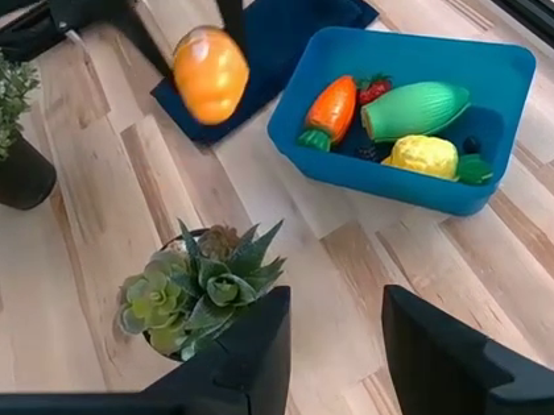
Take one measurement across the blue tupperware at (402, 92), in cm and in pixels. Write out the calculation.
Actual span ≈ 13.5 cm
Edge pixels: (377, 193), (417, 36)
Span in the image = √((417 − 377)² + (193 − 36)²) = 162 px
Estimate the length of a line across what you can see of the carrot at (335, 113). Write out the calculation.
Actual span ≈ 3.6 cm
Edge pixels: (313, 105), (350, 119)
Span in the image = √((350 − 313)² + (119 − 105)²) = 40 px
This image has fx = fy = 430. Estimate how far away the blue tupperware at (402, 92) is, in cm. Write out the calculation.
Distance from the camera = focal length × actual span ÷ span in the image = 430 × 13.5 ÷ 162 = 35.8 cm
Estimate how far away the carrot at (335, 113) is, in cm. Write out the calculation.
Distance from the camera = focal length × actual span ÷ span in the image = 430 × 3.6 ÷ 40 = 38.7 cm
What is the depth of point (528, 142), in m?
0.36
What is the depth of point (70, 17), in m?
0.58
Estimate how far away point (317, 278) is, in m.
0.36
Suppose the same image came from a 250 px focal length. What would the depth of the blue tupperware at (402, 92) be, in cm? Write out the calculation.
Distance from the camera = focal length × actual span ÷ span in the image = 250 × 13.5 ÷ 162 = 20.8 cm
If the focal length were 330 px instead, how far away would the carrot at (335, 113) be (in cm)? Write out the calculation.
Distance from the camera = focal length × actual span ÷ span in the image = 330 × 3.6 ÷ 40 = 29.7 cm
